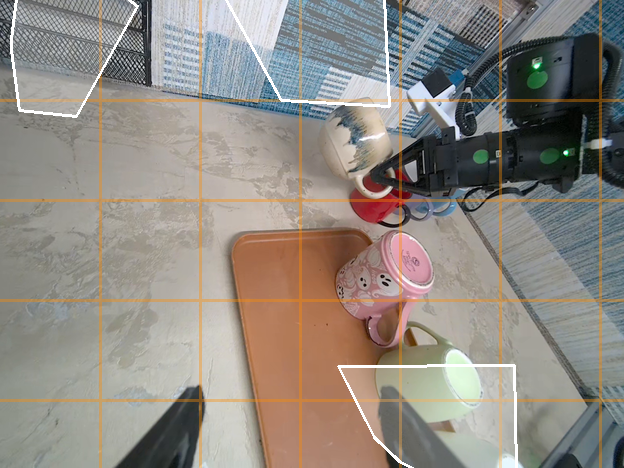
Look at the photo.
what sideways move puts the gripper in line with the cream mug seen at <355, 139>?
right: 88mm
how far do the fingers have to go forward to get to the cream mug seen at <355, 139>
288mm
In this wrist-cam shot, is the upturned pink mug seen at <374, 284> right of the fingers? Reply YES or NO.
YES
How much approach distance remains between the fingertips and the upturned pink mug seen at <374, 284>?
213mm
